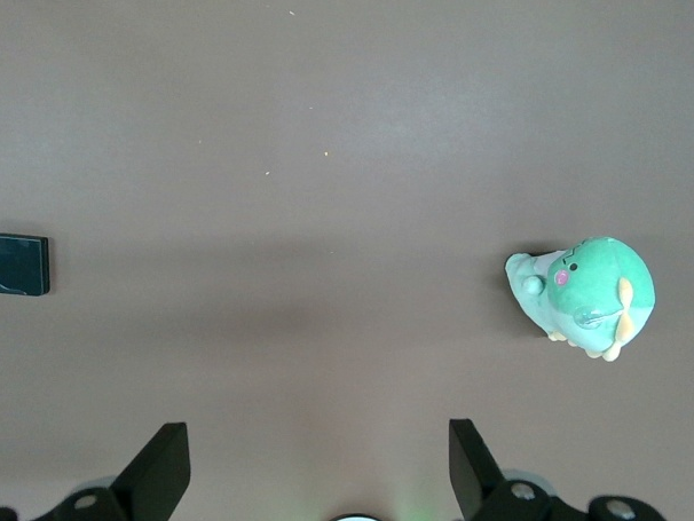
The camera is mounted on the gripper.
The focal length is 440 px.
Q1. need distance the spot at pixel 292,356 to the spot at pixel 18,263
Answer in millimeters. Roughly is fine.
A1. around 402 mm

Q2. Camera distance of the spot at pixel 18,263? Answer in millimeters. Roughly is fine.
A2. around 612 mm

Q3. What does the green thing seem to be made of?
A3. It seems to be made of soft, plush fabric.

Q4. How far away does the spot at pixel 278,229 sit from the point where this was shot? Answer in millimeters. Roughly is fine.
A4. around 616 mm

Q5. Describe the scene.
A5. A plain grey surface with a few tiny specks fills most of the view. A green plush toy lies on the right, and a dark, glossy rectangular object is partly visible at the left edge. Two black gripper fingers reach in from the bottom.

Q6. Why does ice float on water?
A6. Ice floats because water expands as it freezes, making ice less dense than liquid water.

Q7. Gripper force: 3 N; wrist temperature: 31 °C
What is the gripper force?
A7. 3 N

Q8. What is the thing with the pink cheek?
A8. It is a stuffed toy that looks like a small dinosaur or similar creature.

